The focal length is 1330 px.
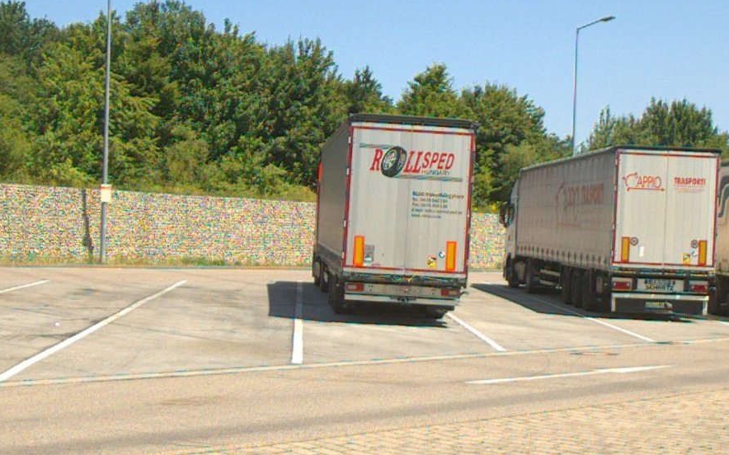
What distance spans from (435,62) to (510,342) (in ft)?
158

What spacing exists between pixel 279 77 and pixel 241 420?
48.7 metres

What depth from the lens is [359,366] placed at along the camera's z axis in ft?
60.9

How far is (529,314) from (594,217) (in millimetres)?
3774

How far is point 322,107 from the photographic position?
60948mm

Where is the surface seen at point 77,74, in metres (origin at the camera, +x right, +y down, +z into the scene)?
(-11.32, -5.74, 52.25)

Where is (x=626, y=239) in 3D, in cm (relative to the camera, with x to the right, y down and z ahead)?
(629, 28, 3227)

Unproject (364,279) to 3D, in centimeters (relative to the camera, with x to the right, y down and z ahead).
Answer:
(1, 99, 2670)

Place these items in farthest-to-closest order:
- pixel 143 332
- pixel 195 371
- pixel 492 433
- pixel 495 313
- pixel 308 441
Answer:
pixel 495 313, pixel 143 332, pixel 195 371, pixel 492 433, pixel 308 441

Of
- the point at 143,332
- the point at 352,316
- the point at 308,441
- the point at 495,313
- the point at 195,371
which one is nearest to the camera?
the point at 308,441

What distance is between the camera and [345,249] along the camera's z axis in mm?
26640

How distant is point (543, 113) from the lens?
7389cm

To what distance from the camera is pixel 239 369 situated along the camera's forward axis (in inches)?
695

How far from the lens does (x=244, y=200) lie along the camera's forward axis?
2123 inches

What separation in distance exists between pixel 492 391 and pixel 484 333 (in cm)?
1097

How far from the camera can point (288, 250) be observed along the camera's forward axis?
55.2 meters

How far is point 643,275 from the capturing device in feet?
107

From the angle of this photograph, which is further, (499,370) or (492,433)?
(499,370)

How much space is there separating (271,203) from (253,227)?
150 cm

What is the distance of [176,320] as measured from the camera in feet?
82.2

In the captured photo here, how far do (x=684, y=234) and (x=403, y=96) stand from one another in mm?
40524

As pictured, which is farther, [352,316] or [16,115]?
[16,115]

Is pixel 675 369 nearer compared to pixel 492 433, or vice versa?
pixel 492 433
